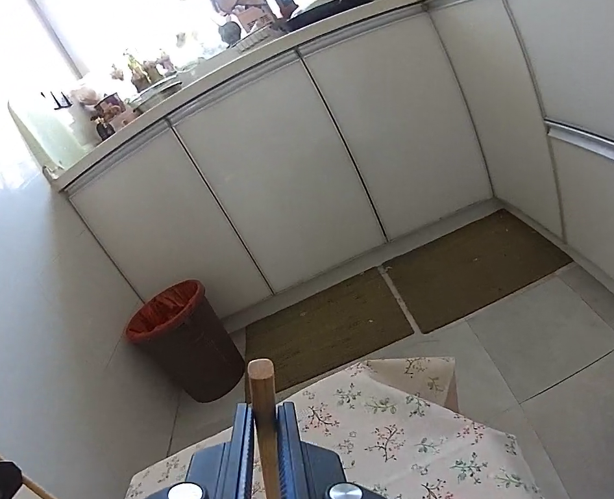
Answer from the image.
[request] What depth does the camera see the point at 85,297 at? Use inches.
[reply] 38.3 in
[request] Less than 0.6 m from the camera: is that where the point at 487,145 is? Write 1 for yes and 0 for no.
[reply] 0
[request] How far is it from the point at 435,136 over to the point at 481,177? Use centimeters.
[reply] 21.5 cm
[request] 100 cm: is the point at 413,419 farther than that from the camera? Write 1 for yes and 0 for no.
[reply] 0
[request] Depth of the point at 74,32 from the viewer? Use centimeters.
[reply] 141.2 cm
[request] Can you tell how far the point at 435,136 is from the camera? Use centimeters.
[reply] 113.6 cm
